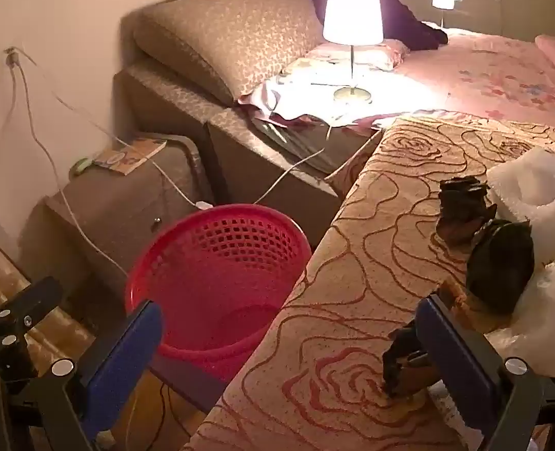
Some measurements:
> Quick one: pixel [348, 292] nearer the lens than pixel [440, 129]?
yes
> Quick one: pixel [391, 372] nearer the lens than pixel [70, 31]?
yes
> Quick one: pixel [262, 175] nearer the lens than pixel [303, 238]?
no
> Depth reading at pixel [389, 436] (cm)?
13.0 cm
> How far does pixel [303, 238] sit from pixel [70, 31] (cm)?
107.0 cm
> Taking depth into account, what's the distance between pixel [262, 175] and pixel [348, 292] (cm)?
73.7 cm
